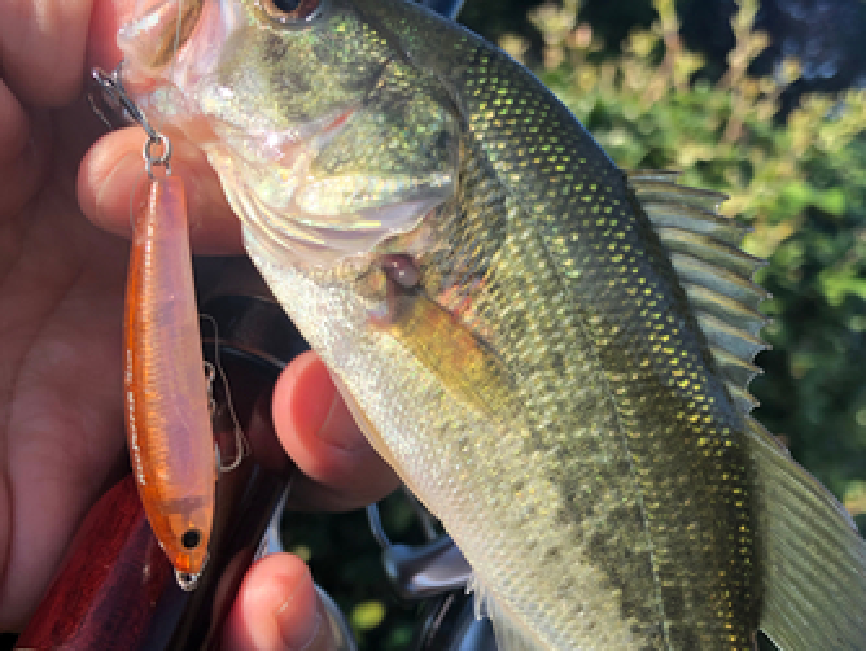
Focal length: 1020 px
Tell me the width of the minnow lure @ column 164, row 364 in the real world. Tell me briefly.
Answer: Looks like 0.9 cm.
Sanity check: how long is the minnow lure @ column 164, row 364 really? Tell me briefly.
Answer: It's 6.2 cm long.
